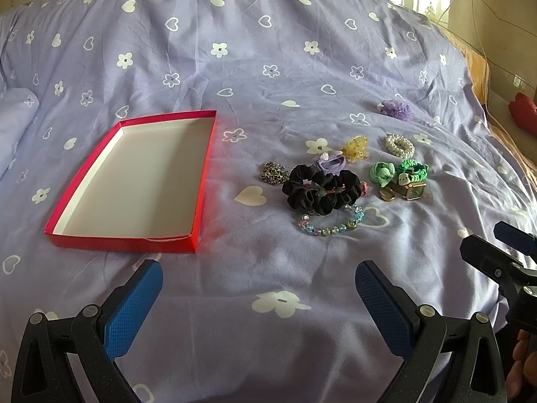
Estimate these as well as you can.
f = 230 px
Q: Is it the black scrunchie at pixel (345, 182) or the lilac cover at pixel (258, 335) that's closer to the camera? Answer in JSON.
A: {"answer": "lilac cover"}
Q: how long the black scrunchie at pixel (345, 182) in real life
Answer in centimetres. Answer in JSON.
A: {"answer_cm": 8.7}
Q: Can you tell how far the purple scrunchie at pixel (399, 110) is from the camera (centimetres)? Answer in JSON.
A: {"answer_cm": 41.9}
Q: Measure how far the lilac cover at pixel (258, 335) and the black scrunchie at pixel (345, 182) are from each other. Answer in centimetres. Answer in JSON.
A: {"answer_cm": 18.9}
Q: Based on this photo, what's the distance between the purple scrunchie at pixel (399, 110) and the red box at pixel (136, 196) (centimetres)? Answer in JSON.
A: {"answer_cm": 53.4}
